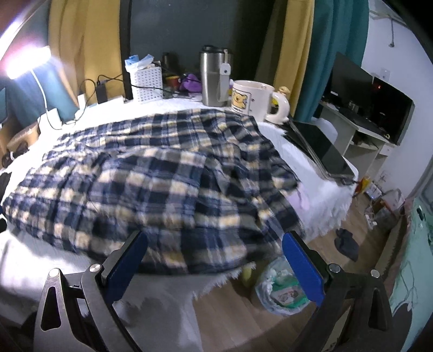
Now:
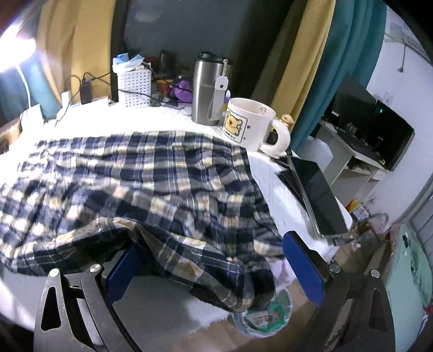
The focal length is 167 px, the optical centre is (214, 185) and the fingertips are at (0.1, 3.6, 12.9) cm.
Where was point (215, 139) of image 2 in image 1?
[226, 111]
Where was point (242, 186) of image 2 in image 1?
[253, 139]
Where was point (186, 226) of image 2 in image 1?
[216, 169]
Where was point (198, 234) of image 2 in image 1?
[226, 176]
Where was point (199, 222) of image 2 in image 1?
[225, 167]
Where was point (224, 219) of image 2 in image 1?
[246, 163]
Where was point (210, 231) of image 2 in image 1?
[235, 172]
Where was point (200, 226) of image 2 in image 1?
[226, 169]
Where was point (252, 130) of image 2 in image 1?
[256, 102]
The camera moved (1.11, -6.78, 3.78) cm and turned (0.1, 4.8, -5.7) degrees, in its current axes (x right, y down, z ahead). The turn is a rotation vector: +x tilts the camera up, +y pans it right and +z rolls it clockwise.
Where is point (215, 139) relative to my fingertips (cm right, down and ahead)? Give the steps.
In image 1: (226, 111)
Lens distortion: too large to triangulate
Estimated depth ≈ 27.0 cm
Right of the camera ≈ 0.1 cm
Down from the camera ≈ -7.7 cm
From the fingertips = (right, down, depth) - fingertips = (0.1, -7.7, 27.0) - (0.1, 3.6, 12.9) = (0.0, -11.3, 14.1) cm
If I closed now, would that point be between the fingertips? no
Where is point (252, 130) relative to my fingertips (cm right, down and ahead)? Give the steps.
In image 1: (256, 102)
Lens distortion: too large to triangulate
Estimated depth ≈ 28.8 cm
Right of the camera ≈ 7.0 cm
Down from the camera ≈ -10.2 cm
From the fingertips = (right, down, depth) - fingertips = (7.0, -10.2, 28.8) - (0.1, 3.6, 12.9) = (6.9, -13.8, 15.9) cm
If I closed now, would that point be between the fingertips? no
